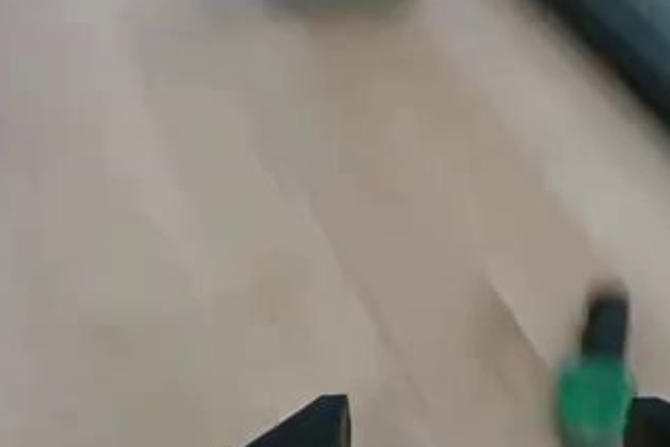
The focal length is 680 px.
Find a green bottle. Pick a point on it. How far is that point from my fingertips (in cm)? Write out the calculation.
Where the fingertips would meet: at (483, 416), depth ≈ 10.9 cm
Green bottle: at (593, 380), depth ≈ 22.2 cm
Forward = object depth - fingertip depth = 22.2 - 10.9 = 11.3 cm
Right of the fingertips ≈ 4.7 cm
Down from the fingertips ≈ 0.8 cm
Total distance = √(forward² + right² + down²) = √(11.3² + 4.7² + 0.8²) = 12.3 cm
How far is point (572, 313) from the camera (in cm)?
25.3
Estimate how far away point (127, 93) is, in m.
0.316
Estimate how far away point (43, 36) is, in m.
0.339
